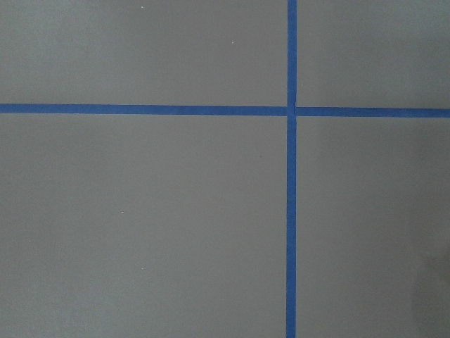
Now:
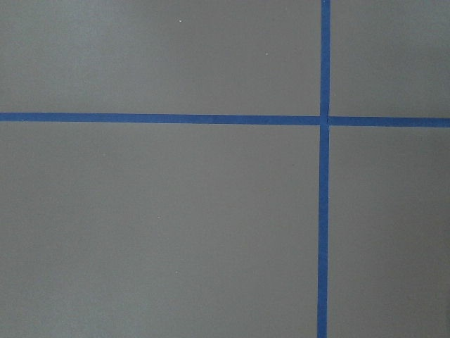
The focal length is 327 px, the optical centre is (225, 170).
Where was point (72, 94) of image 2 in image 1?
[28, 84]
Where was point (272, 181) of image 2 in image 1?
[239, 173]
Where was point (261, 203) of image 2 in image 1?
[229, 195]
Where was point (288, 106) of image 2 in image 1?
[255, 96]
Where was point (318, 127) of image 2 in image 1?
[285, 117]
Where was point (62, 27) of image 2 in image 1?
[15, 12]
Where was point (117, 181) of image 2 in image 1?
[77, 175]
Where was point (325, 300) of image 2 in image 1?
[294, 292]
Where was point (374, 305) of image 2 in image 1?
[342, 295]
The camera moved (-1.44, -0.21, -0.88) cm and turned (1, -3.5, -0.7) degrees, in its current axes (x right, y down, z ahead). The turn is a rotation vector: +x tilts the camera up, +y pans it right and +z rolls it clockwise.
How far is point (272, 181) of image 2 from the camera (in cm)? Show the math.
In image 1: (239, 173)
Lens distortion: small
With the camera's turn undone = (239, 173) rotated by (-1, 3.5, 0.7) degrees = (259, 179)
Shift in x = 259 - 272 = -13 px
Pixels from centre = 259 - 225 = 34 px
Depth = (focal length * move right - pixels from centre * move ahead) / shift = (327 * (-1.44) - 34 * (-0.88)) / (-13) = (-470.88 - (-29.92)) / (-13) = -440.96 / (-13) = 33.9 cm
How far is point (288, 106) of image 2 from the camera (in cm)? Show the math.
In image 1: (255, 96)
Lens distortion: small
With the camera's turn undone = (255, 96) rotated by (-1, 3.5, 0.7) degrees = (276, 102)
Shift in x = 276 - 288 = -12 px
Pixels from centre = 276 - 225 = 51 px
Depth = (focal length * move right - pixels from centre * move ahead) / shift = (327 * (-1.44) - 51 * (-0.88)) / (-12) = (-470.88 - (-44.88)) / (-12) = -426 / (-12) = 35.5 cm
